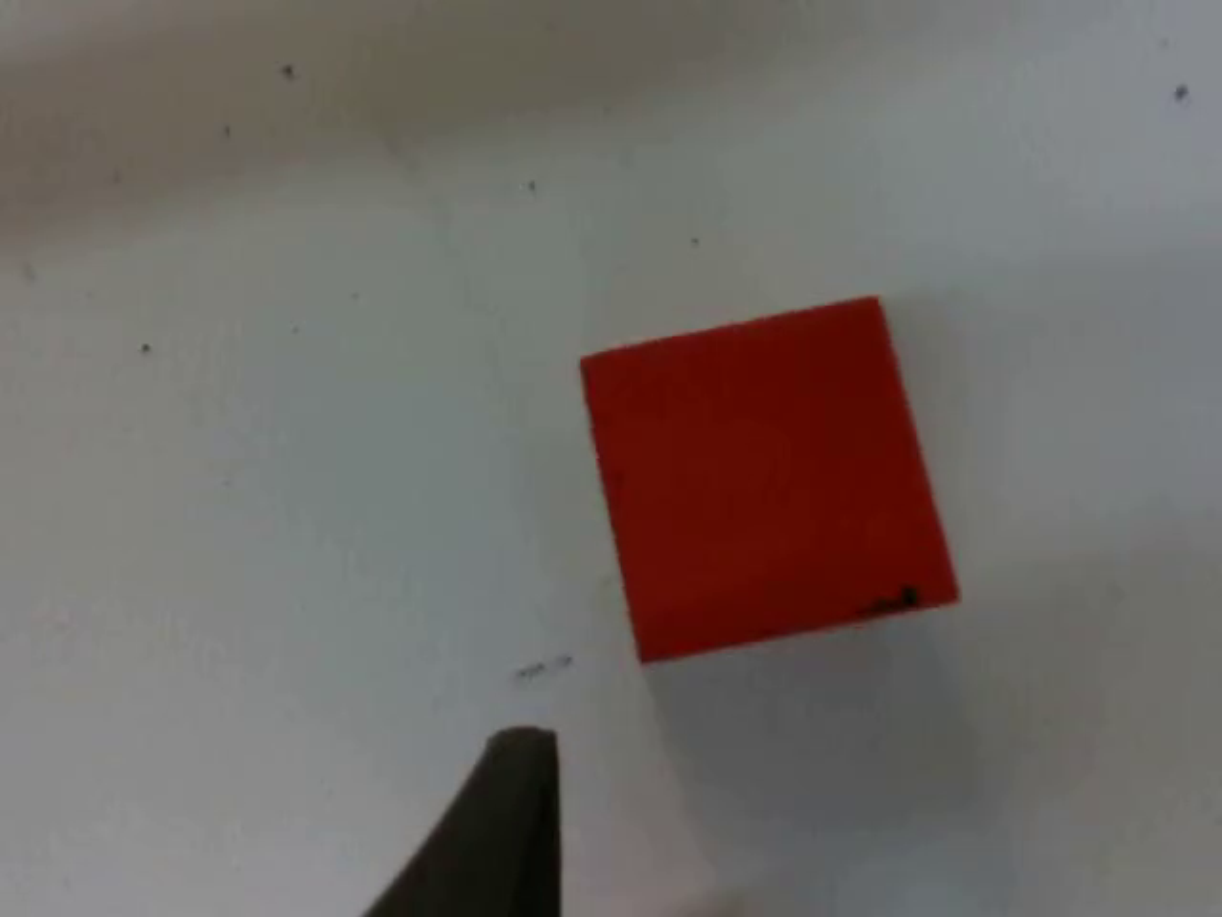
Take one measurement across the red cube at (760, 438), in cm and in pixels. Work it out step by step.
True size ~ 4.8 cm
Endpoints: (737, 322), (799, 631)
Size in pixels = sqrt((799 - 737)**2 + (631 - 322)**2) = 315 px
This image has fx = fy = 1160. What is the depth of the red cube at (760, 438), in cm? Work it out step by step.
Depth = focal length * true size / size in pixels = 1160 * 4.8 / 315 = 17.7 cm
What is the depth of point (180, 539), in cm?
22.6
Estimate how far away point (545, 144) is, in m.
0.239
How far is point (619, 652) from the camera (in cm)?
22.3
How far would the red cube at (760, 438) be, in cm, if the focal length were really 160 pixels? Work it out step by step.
Depth = focal length * true size / size in pixels = 160 * 4.8 / 315 = 2.4 cm
